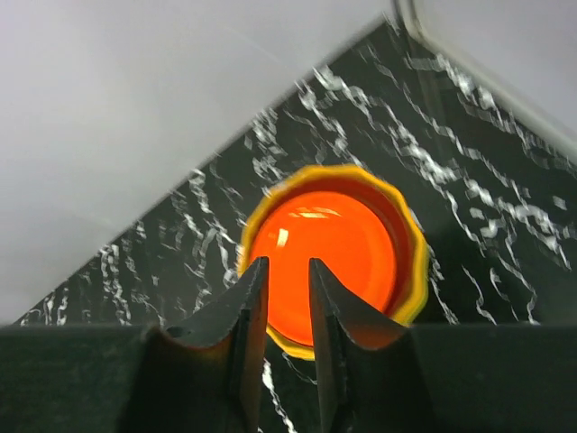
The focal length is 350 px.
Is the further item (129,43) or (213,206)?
(213,206)

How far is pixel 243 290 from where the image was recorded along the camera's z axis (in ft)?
0.345

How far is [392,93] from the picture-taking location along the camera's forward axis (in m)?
0.452

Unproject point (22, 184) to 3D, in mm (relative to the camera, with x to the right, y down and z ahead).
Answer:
(-363, -48, 470)

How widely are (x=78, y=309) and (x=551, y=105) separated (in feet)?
2.386

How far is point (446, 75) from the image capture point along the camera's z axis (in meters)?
0.424

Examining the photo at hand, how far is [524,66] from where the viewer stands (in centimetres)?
35.2

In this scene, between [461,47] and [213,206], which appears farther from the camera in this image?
[213,206]

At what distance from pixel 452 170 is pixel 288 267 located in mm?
206

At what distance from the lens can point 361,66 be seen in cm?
49.1

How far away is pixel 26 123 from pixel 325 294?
471 millimetres

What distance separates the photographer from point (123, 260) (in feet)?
1.934

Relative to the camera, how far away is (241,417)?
84 mm

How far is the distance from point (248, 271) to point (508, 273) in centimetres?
29.5

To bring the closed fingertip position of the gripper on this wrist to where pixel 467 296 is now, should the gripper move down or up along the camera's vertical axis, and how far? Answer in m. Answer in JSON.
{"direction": "down", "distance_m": 0.053}

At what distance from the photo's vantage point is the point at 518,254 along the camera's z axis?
1.068 feet

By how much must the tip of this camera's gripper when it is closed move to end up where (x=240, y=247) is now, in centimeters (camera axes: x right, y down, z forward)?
(-6.9, 1.8, 33.4)

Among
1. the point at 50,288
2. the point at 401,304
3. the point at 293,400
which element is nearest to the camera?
the point at 401,304

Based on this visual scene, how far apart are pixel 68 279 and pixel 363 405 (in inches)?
28.57

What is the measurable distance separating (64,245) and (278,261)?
42.0cm

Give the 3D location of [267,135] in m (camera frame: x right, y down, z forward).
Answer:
(-0.037, -0.127, 0.531)

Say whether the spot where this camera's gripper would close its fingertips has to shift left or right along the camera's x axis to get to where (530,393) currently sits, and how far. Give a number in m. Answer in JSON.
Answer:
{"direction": "right", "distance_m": 0.022}

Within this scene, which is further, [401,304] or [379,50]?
[379,50]

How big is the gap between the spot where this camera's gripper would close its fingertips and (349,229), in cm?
21.4

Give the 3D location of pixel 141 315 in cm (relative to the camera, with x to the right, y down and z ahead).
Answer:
(-22.5, 14.2, 52.7)

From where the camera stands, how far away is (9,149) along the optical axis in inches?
16.85

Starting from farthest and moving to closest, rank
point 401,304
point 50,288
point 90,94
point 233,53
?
point 50,288 > point 233,53 > point 90,94 > point 401,304
